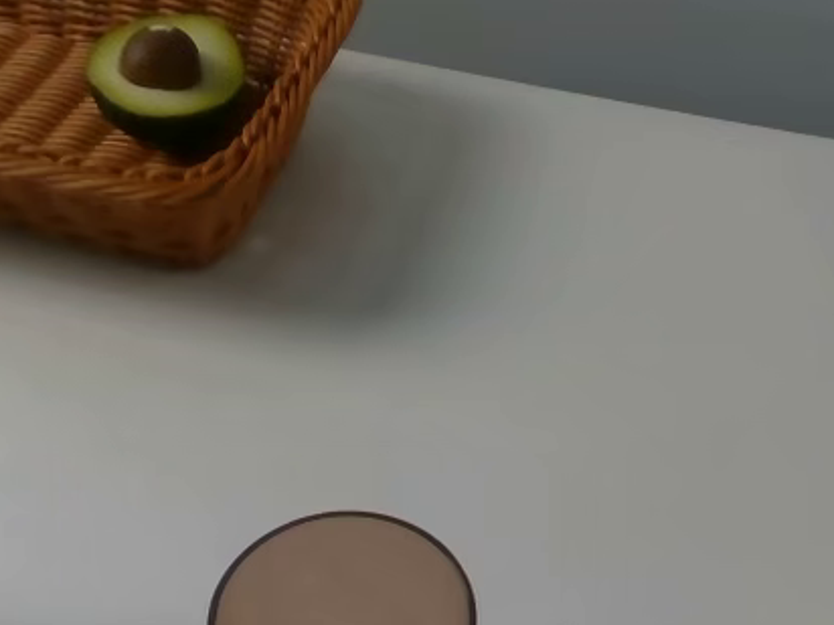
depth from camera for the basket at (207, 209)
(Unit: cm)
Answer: 48.8
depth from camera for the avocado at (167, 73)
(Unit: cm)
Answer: 54.0
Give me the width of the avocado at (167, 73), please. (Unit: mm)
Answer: 66
